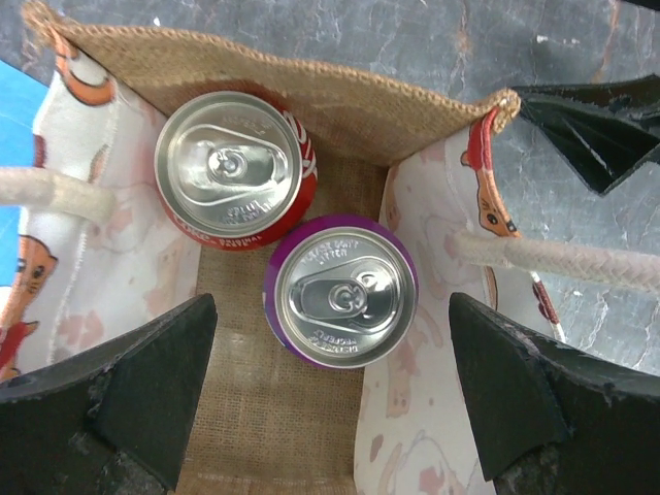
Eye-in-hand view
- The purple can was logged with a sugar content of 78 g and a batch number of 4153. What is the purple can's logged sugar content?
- The purple can's logged sugar content is 78 g.
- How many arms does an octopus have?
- Eight arms
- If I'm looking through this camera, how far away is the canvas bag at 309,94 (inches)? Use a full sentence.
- The distance between the lens and the canvas bag at 309,94 is 5.2 inches.
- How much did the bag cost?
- Can't tell from the photo.
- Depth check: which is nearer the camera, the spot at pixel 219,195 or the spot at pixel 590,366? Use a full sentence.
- In the comparison between the spot at pixel 219,195 and the spot at pixel 590,366, the closer to the camera is the spot at pixel 590,366.
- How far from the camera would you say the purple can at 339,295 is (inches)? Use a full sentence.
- From the lens, the purple can at 339,295 is about 6.1 inches away.
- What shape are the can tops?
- Round
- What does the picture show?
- A red can and a purple can stand inside an open fabric bag with rope handles, with black gripper fingers at the edge of the view.
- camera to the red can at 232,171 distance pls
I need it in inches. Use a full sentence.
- Measured from the camera, the red can at 232,171 is 5.8 inches away.
